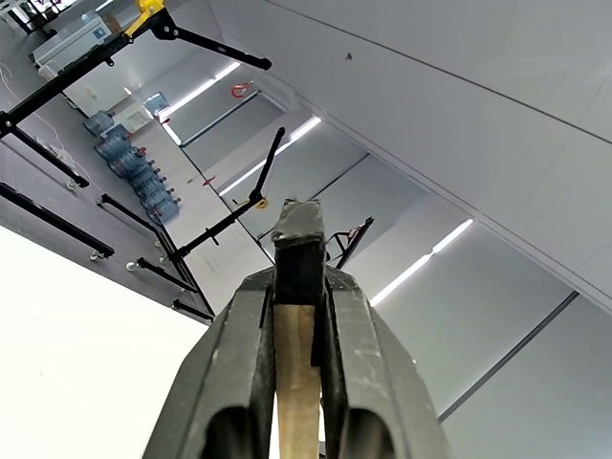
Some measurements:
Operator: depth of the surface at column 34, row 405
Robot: Around 22.3 centimetres
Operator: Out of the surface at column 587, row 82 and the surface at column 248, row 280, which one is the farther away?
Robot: The surface at column 587, row 82
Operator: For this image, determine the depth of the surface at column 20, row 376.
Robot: Around 22.9 centimetres
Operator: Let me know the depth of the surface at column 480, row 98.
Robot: Around 174.4 centimetres
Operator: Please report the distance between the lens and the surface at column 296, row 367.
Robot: Around 8.0 centimetres
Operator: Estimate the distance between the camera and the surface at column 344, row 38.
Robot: Around 235.0 centimetres
